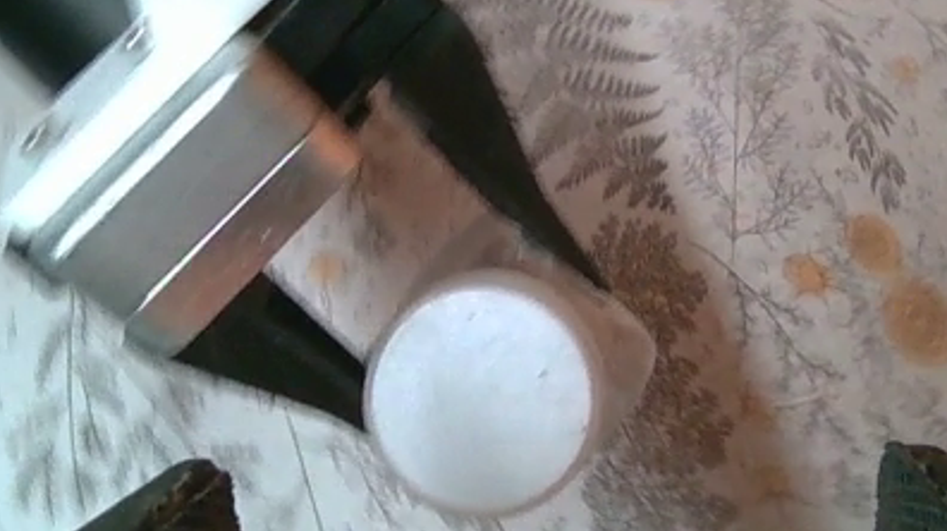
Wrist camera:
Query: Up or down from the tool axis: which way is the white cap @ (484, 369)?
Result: Down.
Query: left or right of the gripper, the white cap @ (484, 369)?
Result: Left.
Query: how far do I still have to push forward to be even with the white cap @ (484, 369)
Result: 0.047 m.
